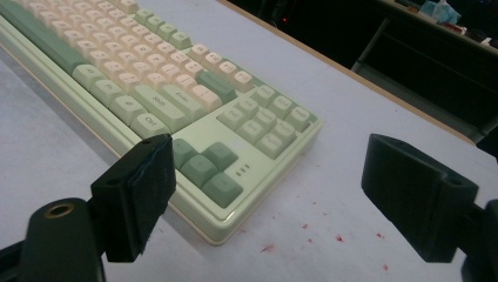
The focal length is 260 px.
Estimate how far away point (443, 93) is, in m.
1.424
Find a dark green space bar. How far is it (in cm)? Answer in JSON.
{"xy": [66, 56], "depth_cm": 19.9}
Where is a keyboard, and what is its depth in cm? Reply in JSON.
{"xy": [143, 82], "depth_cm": 20.9}
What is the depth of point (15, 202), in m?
0.139
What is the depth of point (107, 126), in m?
0.172
